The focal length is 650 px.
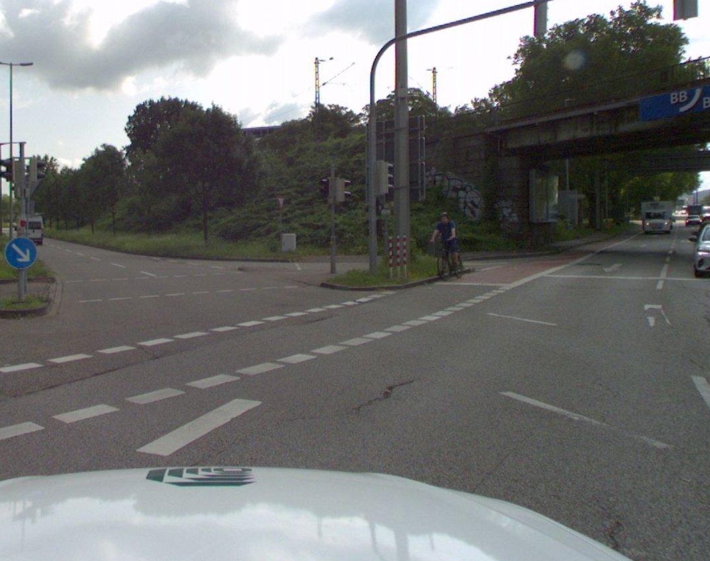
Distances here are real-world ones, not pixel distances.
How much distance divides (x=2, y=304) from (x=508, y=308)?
381 inches

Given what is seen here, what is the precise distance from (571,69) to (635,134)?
2710 cm

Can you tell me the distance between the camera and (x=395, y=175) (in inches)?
846

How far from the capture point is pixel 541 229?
43467mm

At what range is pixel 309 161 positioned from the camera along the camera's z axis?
45405 mm

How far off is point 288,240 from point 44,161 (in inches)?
730

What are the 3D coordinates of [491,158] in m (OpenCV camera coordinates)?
(6.86, -6.59, 37.64)

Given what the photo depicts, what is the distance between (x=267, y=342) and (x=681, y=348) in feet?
16.1

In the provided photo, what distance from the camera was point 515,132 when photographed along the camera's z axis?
1461 inches

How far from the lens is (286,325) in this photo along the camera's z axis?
33.1 feet

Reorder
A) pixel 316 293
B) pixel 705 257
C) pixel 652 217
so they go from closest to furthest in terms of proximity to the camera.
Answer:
pixel 316 293 < pixel 705 257 < pixel 652 217

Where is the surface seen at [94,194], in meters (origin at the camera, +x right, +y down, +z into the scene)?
(-26.65, -8.50, 61.64)

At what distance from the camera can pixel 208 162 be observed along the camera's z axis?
35652 millimetres

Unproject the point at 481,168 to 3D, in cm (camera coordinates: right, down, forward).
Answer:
(636, -610, 3761)

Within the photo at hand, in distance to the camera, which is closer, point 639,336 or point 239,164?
point 639,336

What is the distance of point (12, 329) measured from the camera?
9105 millimetres

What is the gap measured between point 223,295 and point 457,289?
541 centimetres

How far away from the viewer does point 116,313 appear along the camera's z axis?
10890 millimetres

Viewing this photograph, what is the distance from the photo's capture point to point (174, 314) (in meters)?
11.1

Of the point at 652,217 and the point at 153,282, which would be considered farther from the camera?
the point at 652,217

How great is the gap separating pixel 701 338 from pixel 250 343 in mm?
5833

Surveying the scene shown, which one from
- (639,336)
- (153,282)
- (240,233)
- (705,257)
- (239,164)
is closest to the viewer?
(639,336)

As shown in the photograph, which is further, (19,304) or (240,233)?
(240,233)
